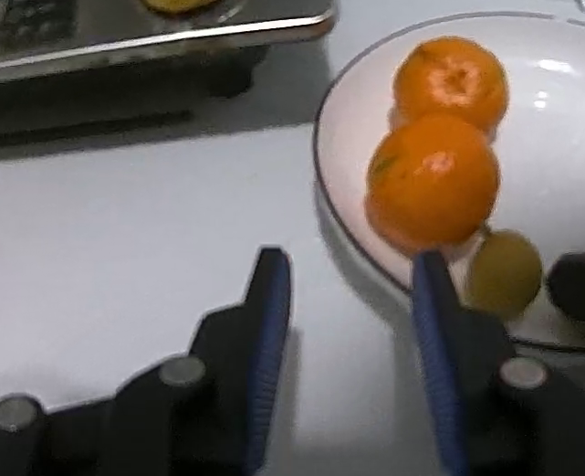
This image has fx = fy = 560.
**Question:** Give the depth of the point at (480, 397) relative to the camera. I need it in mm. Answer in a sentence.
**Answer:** The point at (480, 397) appears at a camera distance of 80 mm.

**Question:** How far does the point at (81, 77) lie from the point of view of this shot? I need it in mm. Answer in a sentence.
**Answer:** As far as I can tell, the point at (81, 77) is 239 mm from the camera.

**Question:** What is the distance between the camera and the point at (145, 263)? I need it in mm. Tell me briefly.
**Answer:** The depth at the point at (145, 263) is 205 mm.

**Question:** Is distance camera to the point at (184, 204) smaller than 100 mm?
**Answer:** no

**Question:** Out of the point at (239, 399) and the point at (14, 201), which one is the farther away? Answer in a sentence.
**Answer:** Comparing the point at (239, 399) with the point at (14, 201), the object at greater depth is the point at (14, 201).

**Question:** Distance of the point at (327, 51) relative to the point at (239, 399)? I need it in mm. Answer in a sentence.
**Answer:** The vector from the point at (239, 399) to the point at (327, 51) has a length of 237 mm.

